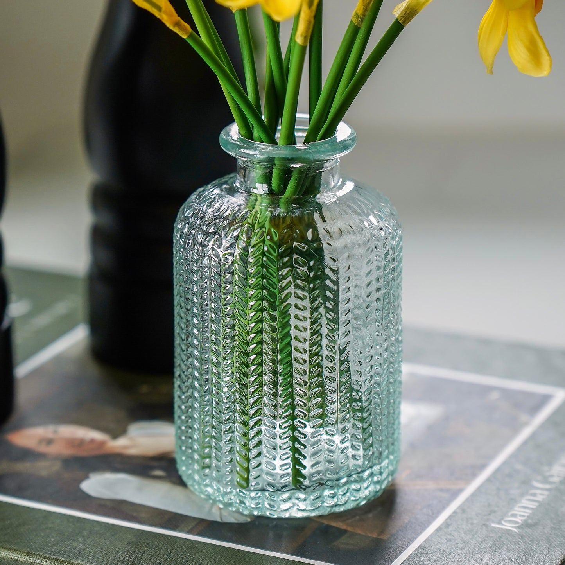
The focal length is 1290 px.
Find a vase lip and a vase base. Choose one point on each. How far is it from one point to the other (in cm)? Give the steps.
Vase lip: at (290, 151), depth ≈ 33.3 cm
Vase base: at (303, 497), depth ≈ 36.1 cm
Difference in the image plane ≈ 9.4 cm
Depth difference = 36.1 - 33.3 = 2.8 cm
Straight-line distance = √(difference in the image plane² + depth difference²) = √(9.4² + 2.8²) = 9.8 cm
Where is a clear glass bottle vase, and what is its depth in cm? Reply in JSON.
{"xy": [287, 331], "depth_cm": 34.7}
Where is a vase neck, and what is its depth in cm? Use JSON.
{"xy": [287, 177], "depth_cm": 34.2}
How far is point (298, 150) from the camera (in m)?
0.33
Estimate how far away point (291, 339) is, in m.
0.35
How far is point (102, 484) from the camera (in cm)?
38.8
